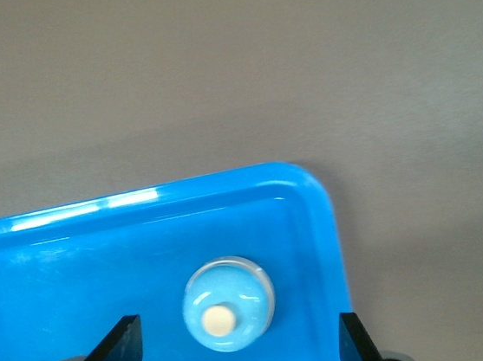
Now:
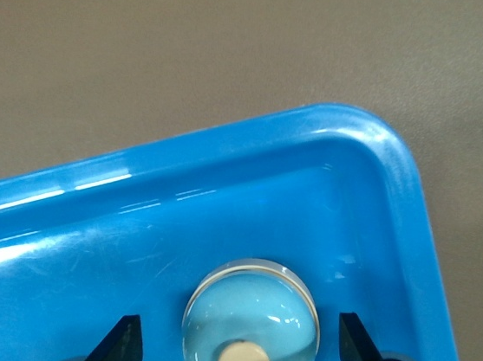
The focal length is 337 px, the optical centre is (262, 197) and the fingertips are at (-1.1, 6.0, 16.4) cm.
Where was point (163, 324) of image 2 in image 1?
[173, 296]
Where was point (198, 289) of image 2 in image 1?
[196, 273]
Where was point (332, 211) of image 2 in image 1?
[285, 227]
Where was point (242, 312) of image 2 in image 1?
[220, 288]
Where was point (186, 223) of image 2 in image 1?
[190, 231]
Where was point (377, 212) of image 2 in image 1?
[308, 229]
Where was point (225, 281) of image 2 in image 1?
[212, 270]
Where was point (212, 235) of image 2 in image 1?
[208, 239]
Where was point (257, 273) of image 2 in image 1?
[233, 265]
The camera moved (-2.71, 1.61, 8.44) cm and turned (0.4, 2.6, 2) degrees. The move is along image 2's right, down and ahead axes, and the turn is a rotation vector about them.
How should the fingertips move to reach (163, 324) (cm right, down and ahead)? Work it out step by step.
Same point in image 1: (173, 296)
Lens distortion: small
With the camera's turn undone = (173, 296) rotated by (-0.4, -2.6, -2) degrees = (160, 303)
Disparity in y = 303 - 324 = -21 px
Pixels from centre = 303 - 197 = 106 px
Depth = (focal length * move down - pixels from centre * move ahead) / disparity = (337 * 1.61 - 106 * 8.44) / (-21) = (542.57 - 894.64) / (-21) = -352.07 / (-21) = 16.8 cm
Right of the camera = (x - centre x) * depth / focal length = (163 - 262) * 16.8 / 337 = -4.9 cm
Down from the camera = (y - centre y) * depth / focal length = (324 - 197) * 16.8 / 337 = 6.3 cm
From the fingertips = (right, down, depth) - fingertips = (-4.9, 6.3, 16.8) - (-1.1, 6.0, 16.4) = (-3.8, 0.3, 0.4) cm
If I closed now, would that point be between the fingertips? maybe
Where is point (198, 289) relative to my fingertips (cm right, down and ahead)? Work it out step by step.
Same point in image 1: (196, 273)
Lens distortion: small
With the camera's turn undone = (196, 273) rotated by (-0.4, -2.6, -2) degrees = (183, 279)
Disparity in x = 183 - 198 = -15 px
Pixels from centre = 183 - 262 = -79 px
Depth = (focal length * move right - pixels from centre * move ahead) / disparity = (337 * (-2.71) - (-79) * 8.44) / (-15) = (-913.27 - (-666.76)) / (-15) = -246.51 / (-15) = 16.4 cm
Right of the camera = (x - centre x) * depth / focal length = (198 - 262) * 16.4 / 337 = -3.1 cm
Down from the camera = (y - centre y) * depth / focal length = (289 - 197) * 16.4 / 337 = 4.5 cm
From the fingertips = (right, down, depth) - fingertips = (-3.1, 4.5, 16.4) - (-1.1, 6.0, 16.4) = (-2.0, -1.5, 0.0) cm
If I closed now, would that point be between the fingertips? maybe
